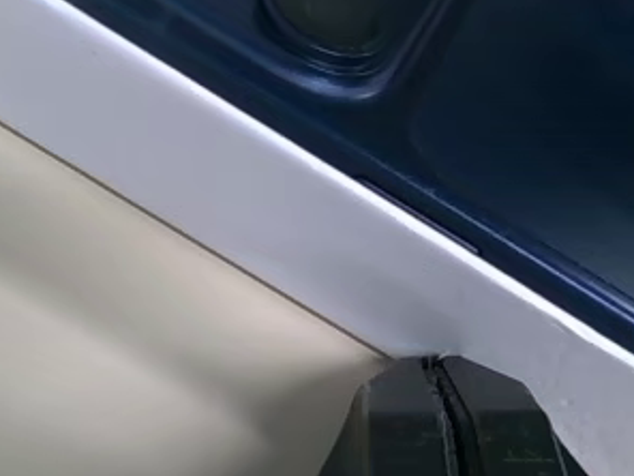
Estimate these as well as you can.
<question>depth from camera for the point at x=279, y=243
1: 10 centimetres
2: 103 centimetres
3: 21 centimetres
4: 47 centimetres</question>
<answer>1</answer>
<question>What's the depth of the point at x=268, y=438 in this frame?
1: 5 centimetres
2: 9 centimetres
3: 18 centimetres
4: 32 centimetres</question>
<answer>2</answer>
<question>What distance is the point at x=395, y=290 from the camera at?
1: 9 centimetres
2: 18 centimetres</question>
<answer>1</answer>
<question>Please give distance of the point at x=46, y=414 from the point at x=279, y=243.
1: 6 centimetres
2: 3 centimetres</question>
<answer>2</answer>
<question>Camera distance of the point at x=46, y=414?
1: 4 centimetres
2: 2 centimetres
3: 1 centimetre
4: 9 centimetres</question>
<answer>4</answer>
<question>Give me the depth of the point at x=31, y=110.
1: 4 centimetres
2: 10 centimetres
3: 6 centimetres
4: 2 centimetres</question>
<answer>2</answer>
